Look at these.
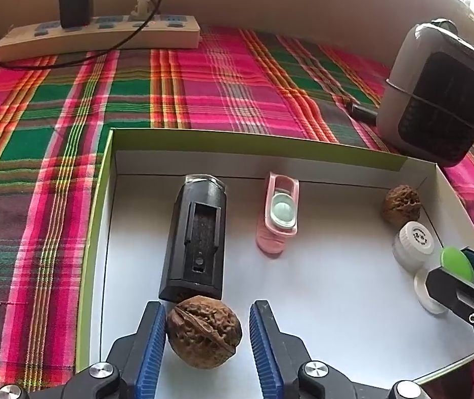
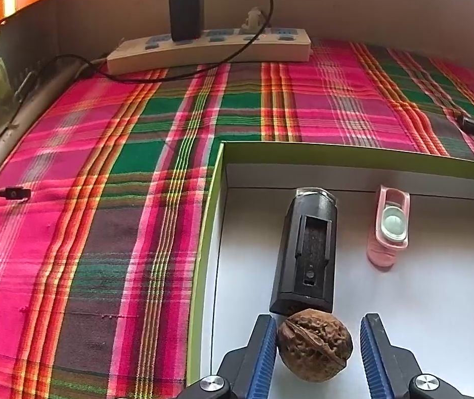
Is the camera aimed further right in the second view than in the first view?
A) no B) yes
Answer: A
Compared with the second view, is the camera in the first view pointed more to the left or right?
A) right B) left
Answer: A
